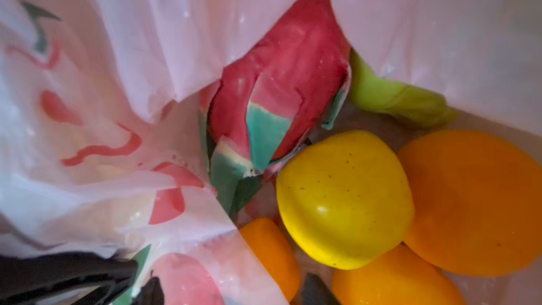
The dragon fruit at <273, 94> is how far from the camera?
13.9cm
Planning a pinch grasp on the yellow fruit at <343, 192>: how wide is it?
6.8cm
Distance of the orange at <404, 304> from the lens?
14.6cm
